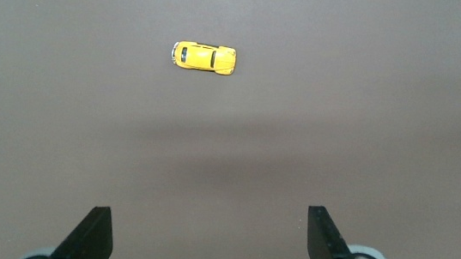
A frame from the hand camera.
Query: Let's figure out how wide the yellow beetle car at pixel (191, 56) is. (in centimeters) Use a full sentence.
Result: From the image, the width of the yellow beetle car at pixel (191, 56) is estimated at 4.4 cm.
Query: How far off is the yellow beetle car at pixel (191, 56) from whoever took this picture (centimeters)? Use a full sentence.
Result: Seen from the camera, the yellow beetle car at pixel (191, 56) lies at a depth of 56.2 cm.
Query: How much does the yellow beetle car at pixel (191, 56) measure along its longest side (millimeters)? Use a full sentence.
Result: The estimate for the length of the yellow beetle car at pixel (191, 56) is 111 mm.
